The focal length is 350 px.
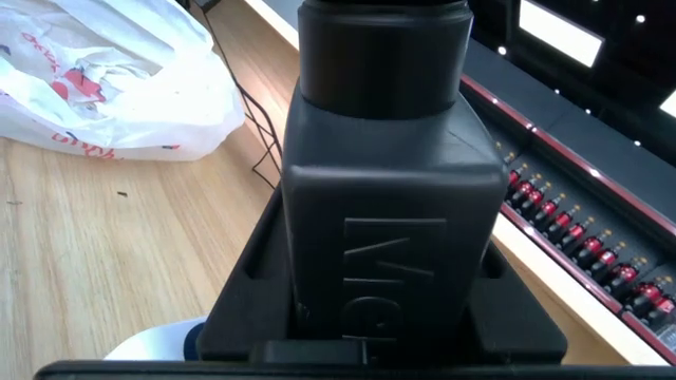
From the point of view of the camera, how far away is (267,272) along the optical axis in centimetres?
8.2

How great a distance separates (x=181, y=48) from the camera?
1.262 ft

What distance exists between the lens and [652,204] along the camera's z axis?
160.1 cm

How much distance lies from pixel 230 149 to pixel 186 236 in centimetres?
24.3

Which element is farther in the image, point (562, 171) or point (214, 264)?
point (562, 171)

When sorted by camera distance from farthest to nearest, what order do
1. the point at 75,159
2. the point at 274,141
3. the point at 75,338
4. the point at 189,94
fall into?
the point at 274,141 > the point at 189,94 > the point at 75,159 > the point at 75,338

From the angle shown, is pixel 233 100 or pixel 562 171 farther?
pixel 562 171

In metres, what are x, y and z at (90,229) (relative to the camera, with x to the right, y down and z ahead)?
(-0.140, 0.021, 0.194)

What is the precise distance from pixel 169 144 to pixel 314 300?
0.705 feet

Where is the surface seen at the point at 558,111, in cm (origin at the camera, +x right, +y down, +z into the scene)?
(123.3, -45.0, 191.9)

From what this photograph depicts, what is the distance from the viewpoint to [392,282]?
0.07 meters

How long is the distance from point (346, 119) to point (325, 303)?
0.04 m

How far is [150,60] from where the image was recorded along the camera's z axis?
1.302ft

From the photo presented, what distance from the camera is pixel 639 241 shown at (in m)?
1.53

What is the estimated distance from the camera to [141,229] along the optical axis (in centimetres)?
22.4

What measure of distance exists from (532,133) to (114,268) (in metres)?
1.97

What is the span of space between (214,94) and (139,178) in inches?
3.89

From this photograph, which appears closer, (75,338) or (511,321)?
(511,321)

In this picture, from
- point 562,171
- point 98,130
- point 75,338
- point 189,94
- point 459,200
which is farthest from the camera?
point 562,171

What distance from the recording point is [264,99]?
2.097ft

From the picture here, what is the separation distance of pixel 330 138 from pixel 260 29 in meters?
0.72

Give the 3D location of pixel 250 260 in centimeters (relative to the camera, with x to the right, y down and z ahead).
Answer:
(-2.1, 1.6, 8.3)

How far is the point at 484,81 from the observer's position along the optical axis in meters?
2.10
